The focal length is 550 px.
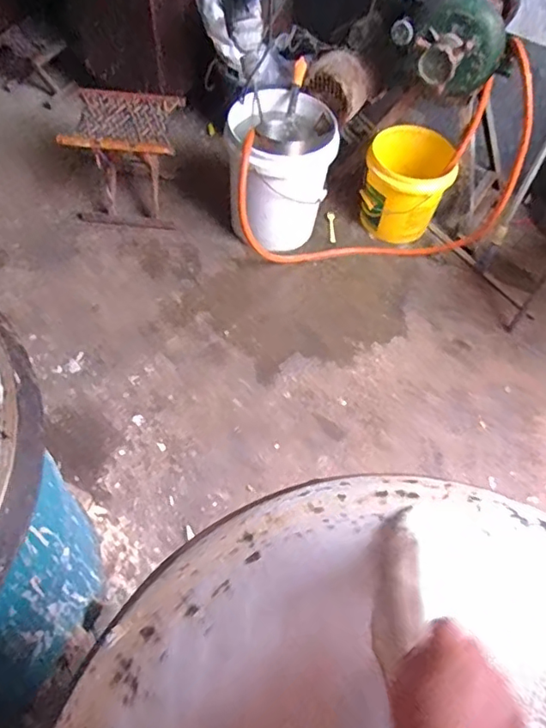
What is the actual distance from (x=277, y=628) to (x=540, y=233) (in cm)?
181.3

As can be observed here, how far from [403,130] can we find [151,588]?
152.0 cm

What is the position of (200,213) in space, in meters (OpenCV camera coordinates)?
(-0.241, -0.500, 1.840)

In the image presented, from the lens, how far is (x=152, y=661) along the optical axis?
0.464 m

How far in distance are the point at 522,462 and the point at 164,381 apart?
3.181 ft

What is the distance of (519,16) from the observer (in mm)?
1588

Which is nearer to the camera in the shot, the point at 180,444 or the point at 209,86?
the point at 180,444

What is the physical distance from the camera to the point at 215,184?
6.191ft

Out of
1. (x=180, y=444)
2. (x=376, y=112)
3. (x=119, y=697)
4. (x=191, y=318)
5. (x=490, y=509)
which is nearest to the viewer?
(x=119, y=697)

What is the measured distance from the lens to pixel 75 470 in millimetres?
1322

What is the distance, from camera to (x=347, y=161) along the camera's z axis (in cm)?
189.7

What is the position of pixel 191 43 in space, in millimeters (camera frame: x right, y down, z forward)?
(-273, -1067, 1845)

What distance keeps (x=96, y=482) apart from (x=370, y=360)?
0.799m

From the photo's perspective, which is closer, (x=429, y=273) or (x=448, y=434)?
(x=448, y=434)

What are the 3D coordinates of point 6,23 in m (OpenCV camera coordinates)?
(-1.009, -1.289, 2.099)

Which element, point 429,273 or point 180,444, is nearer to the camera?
point 180,444

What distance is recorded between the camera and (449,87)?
4.737 ft

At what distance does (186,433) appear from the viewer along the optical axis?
54.98 inches

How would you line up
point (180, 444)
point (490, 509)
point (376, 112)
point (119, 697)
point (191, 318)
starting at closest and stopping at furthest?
1. point (119, 697)
2. point (490, 509)
3. point (180, 444)
4. point (191, 318)
5. point (376, 112)

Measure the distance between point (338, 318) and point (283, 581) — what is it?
1.209 metres

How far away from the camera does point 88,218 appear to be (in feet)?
5.738

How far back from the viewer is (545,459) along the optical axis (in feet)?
4.793

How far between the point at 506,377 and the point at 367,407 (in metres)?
0.424
